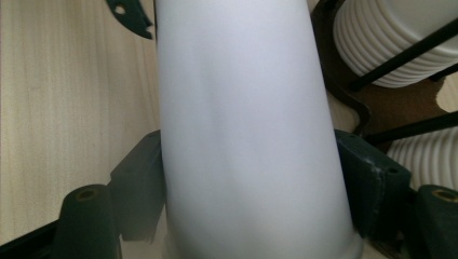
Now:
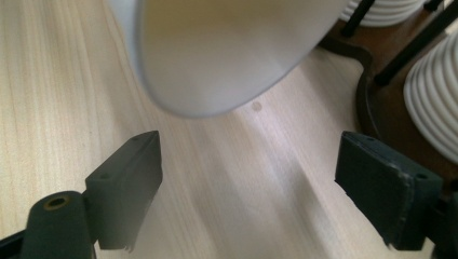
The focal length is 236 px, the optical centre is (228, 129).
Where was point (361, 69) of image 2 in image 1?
[357, 122]
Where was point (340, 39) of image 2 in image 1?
[346, 91]
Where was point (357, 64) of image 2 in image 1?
[355, 116]
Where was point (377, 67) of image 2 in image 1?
[372, 127]
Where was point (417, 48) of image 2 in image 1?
[407, 134]
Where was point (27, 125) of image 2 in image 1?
[41, 115]
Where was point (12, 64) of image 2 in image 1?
[28, 45]
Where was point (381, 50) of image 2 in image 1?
[380, 110]
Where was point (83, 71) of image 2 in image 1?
[100, 69]
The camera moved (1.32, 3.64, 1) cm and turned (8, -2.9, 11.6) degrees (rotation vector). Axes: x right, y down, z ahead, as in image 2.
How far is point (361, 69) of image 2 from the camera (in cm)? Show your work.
Same point in image 1: (357, 122)
Lens distortion: small
Corrected for the turn = (357, 122) rotated by (-8, 2.9, -11.6) degrees = (372, 127)
Parallax in y = 127 − 69 = 58 px
Pixels from centre = 127 − 129 = -2 px
Depth = (focal length × move down − pixels from centre × move ahead) ÷ parallax = (236 × 3.64 − (-2) × 1) ÷ 58 = (859.04 − (-2)) ÷ 58 = 861.04 ÷ 58 = 14.8 cm
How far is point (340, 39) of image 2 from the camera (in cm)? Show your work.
Same point in image 1: (346, 91)
Lens distortion: small
Corrected for the turn = (346, 91) rotated by (-8, 2.9, -11.6) degrees = (352, 99)
Parallax in y = 99 − 39 = 60 px
Pixels from centre = 99 − 129 = -30 px
Depth = (focal length × move down − pixels from centre × move ahead) ÷ parallax = (236 × 3.64 − (-30) × 1) ÷ 60 = (859.04 − (-30)) ÷ 60 = 889.04 ÷ 60 = 14.8 cm
